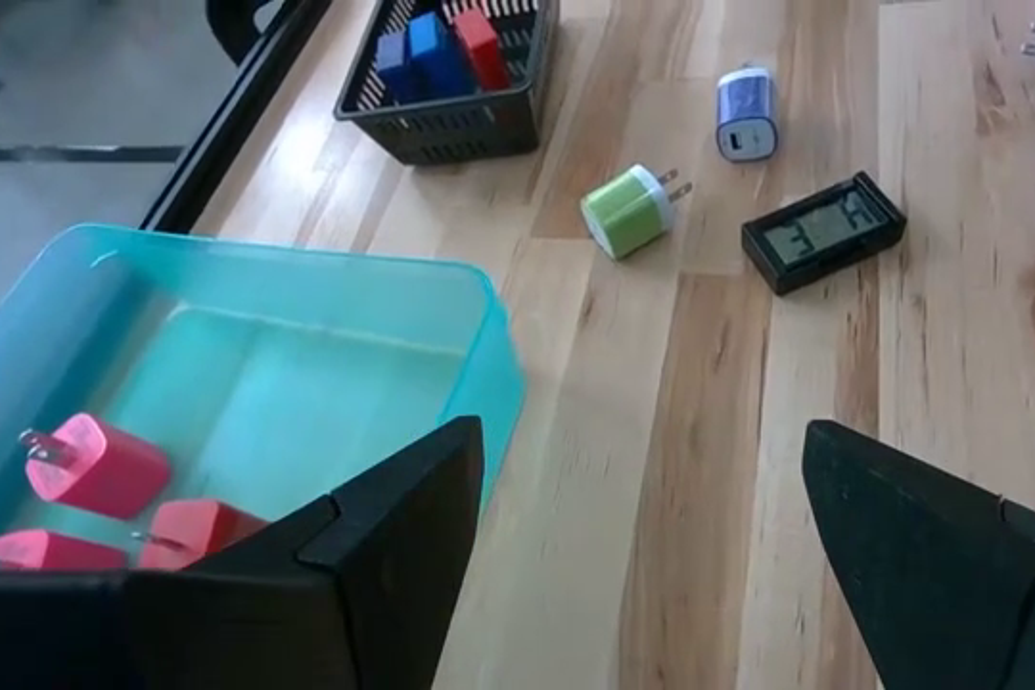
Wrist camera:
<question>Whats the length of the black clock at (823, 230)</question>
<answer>Estimated 7 cm.</answer>
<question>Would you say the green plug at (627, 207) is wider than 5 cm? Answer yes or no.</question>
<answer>No</answer>
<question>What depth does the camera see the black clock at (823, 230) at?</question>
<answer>It's 28 cm away.</answer>
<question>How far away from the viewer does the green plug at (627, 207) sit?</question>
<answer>The camera is 29 cm from the green plug at (627, 207).</answer>
